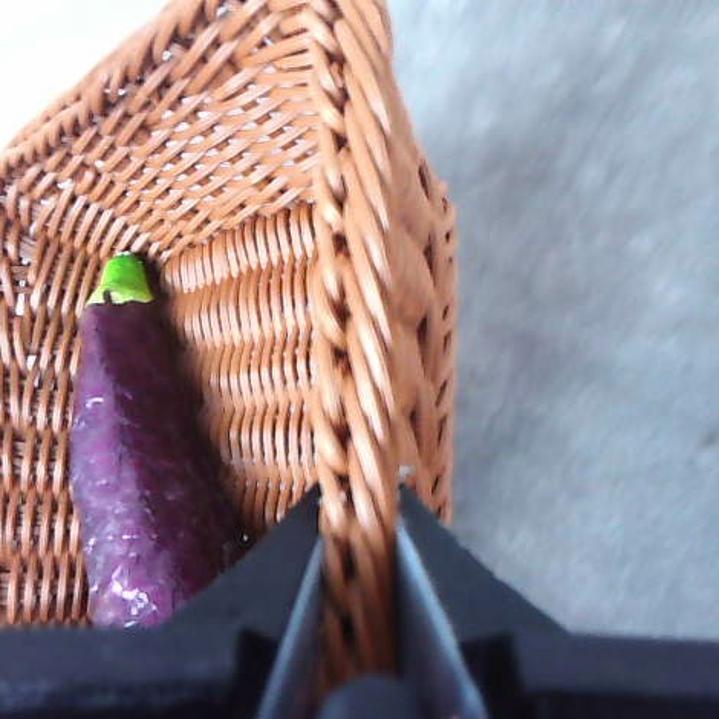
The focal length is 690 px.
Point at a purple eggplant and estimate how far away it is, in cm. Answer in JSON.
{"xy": [141, 461], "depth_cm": 20.9}
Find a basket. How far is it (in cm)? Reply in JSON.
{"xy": [248, 170], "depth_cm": 23.0}
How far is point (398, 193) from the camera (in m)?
0.130
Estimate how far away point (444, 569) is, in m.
0.096
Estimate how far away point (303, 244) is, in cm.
22.7
